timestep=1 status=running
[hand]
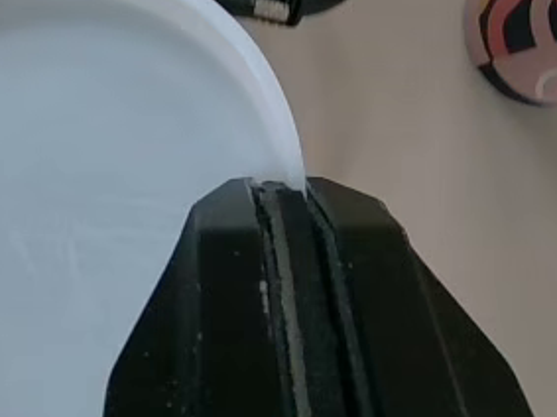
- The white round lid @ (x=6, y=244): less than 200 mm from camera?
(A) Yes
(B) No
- A
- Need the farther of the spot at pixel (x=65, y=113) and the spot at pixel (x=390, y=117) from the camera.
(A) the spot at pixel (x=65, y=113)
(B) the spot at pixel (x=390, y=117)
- B
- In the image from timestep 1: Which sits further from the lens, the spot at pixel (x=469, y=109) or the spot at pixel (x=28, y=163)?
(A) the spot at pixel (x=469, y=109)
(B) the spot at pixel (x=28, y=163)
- A
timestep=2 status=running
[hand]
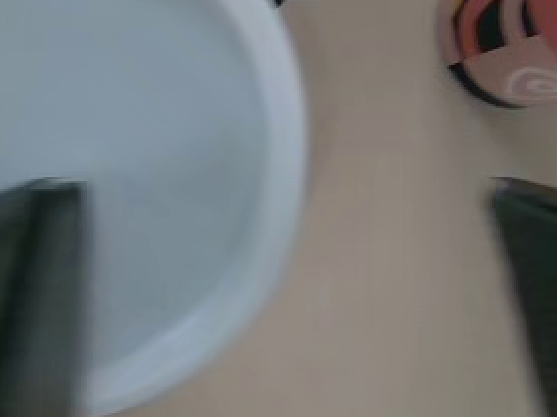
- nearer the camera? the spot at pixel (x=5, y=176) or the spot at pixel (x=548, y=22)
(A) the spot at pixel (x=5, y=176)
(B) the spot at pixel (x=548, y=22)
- A
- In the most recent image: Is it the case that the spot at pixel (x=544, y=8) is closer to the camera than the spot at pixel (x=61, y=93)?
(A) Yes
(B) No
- B
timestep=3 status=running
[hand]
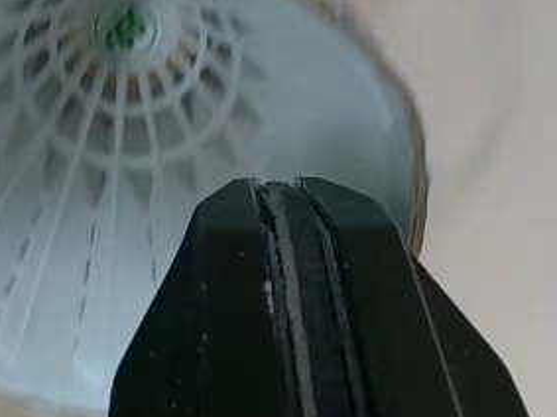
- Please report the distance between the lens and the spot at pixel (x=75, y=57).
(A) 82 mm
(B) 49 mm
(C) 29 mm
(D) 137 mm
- D
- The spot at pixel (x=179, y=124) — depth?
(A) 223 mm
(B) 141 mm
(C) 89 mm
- B
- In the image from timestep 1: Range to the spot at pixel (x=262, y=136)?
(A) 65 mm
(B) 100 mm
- B
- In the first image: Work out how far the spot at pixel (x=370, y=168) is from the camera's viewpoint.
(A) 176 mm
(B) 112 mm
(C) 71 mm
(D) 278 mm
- D
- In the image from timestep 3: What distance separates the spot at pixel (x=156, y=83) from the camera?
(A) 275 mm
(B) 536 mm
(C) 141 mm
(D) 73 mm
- C
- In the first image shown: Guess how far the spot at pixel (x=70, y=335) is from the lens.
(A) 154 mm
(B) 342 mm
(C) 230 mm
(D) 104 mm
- D
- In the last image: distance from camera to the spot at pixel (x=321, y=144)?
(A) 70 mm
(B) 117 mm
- B
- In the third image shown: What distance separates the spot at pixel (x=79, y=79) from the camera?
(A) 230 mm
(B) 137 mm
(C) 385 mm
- B
